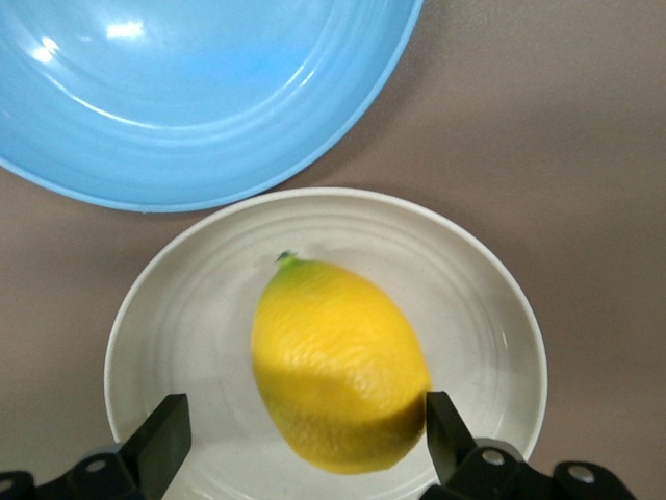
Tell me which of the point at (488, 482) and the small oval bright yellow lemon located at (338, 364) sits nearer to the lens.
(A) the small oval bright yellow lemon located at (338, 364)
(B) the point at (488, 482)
(B)
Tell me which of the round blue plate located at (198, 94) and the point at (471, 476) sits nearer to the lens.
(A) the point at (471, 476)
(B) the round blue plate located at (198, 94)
(A)
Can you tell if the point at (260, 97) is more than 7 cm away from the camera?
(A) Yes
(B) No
(A)
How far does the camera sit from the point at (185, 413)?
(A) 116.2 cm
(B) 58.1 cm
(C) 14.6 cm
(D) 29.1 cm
(C)
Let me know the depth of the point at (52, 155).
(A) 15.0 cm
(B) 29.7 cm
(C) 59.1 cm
(A)
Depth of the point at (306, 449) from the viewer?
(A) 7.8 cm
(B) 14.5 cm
(B)
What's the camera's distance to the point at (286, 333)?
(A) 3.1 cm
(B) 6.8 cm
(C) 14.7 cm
(C)
